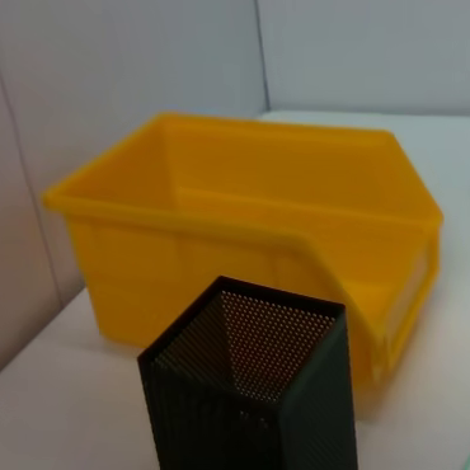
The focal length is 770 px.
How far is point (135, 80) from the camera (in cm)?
65.4
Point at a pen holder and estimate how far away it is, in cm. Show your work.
Pixel: (247, 377)
Edge pixels: (141, 373), (349, 373)
Span in the image = 349 - 141 = 208 px
Actual span ≈ 9.7 cm
Distance from the camera = focal length * actual span / span in the image = 770 * 9.7 / 208 = 35.9 cm
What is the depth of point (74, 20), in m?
0.575
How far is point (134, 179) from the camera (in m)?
0.543
